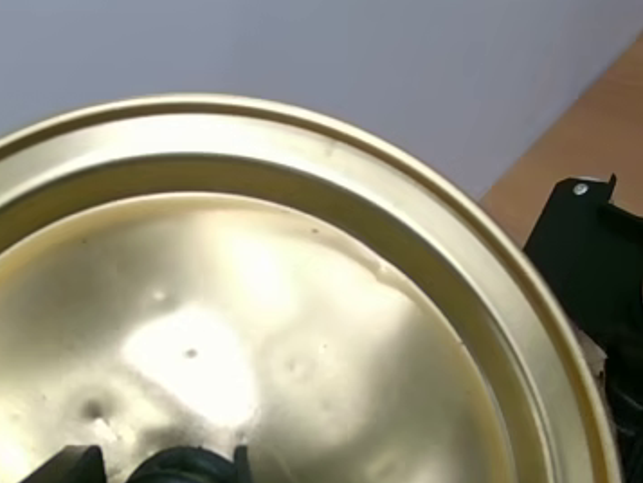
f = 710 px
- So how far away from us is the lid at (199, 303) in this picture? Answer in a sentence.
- In camera coordinates, the lid at (199, 303) has a depth of 5.8 inches.
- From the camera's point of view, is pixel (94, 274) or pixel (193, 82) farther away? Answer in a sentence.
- Between pixel (193, 82) and pixel (94, 274), the object deeper in the scene is pixel (193, 82).
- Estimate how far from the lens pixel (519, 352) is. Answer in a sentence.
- The distance from the camera to pixel (519, 352) is 5.6 inches.
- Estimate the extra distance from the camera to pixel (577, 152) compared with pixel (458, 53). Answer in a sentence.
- With pixel (458, 53) set to zero depth, pixel (577, 152) sits at 4.4 inches.
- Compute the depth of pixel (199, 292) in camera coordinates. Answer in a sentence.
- The range from the camera to pixel (199, 292) is 5.8 inches.
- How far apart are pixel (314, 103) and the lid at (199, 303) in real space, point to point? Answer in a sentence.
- The 3D distance between pixel (314, 103) and the lid at (199, 303) comes to 11.9 inches.
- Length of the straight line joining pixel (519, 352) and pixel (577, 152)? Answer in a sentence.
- The actual distance between pixel (519, 352) and pixel (577, 152) is close to 21.0 inches.
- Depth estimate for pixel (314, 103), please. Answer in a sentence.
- Looking through the camera, pixel (314, 103) is about 17.0 inches away.
